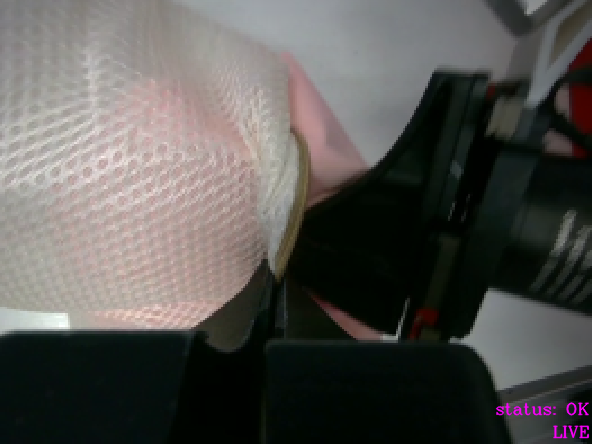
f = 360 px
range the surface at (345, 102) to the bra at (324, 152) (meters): 0.157
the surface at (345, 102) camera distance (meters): 0.299
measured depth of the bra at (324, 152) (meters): 0.160
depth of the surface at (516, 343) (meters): 0.353
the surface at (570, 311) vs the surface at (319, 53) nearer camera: surface at (570, 311)
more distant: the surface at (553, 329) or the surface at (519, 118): surface at (553, 329)
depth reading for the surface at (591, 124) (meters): 0.339
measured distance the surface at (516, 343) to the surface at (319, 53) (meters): 0.330
